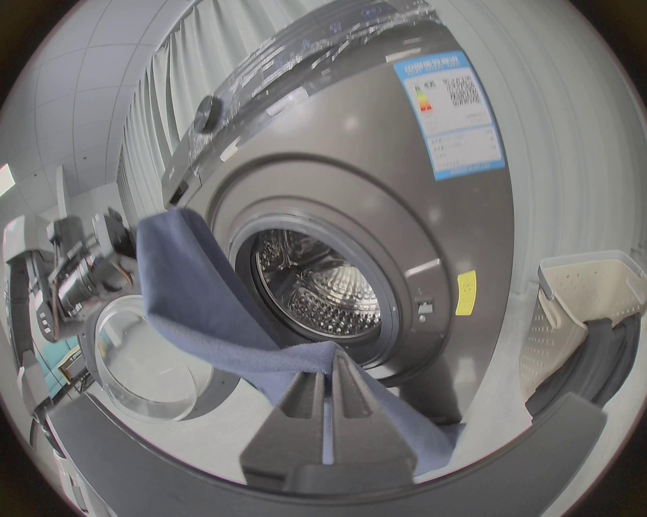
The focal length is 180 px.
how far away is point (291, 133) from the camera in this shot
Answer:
0.158 m
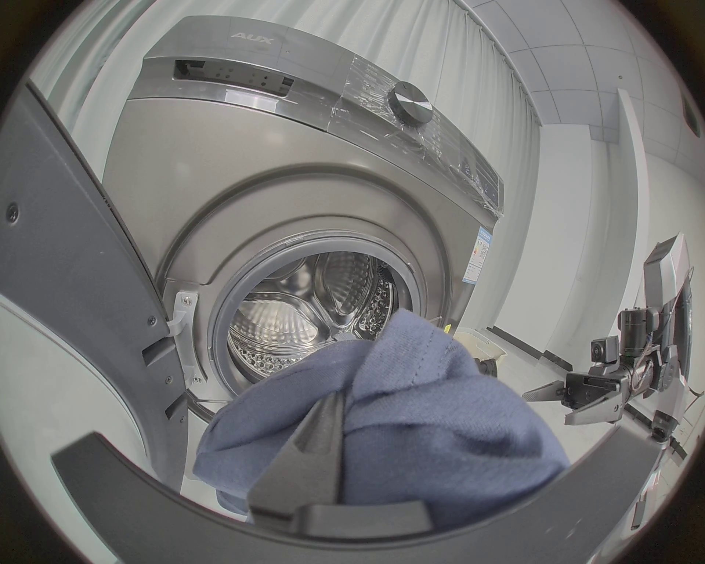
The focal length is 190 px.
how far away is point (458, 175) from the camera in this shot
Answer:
0.235 m
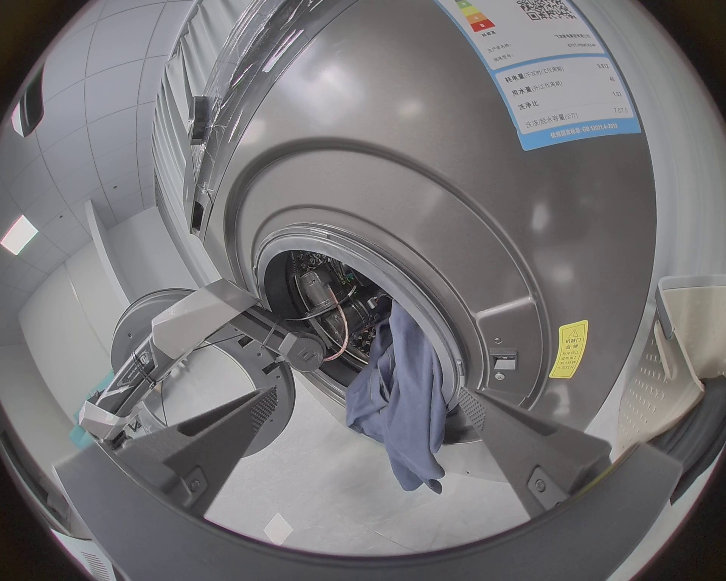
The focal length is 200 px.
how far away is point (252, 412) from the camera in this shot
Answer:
0.071 m
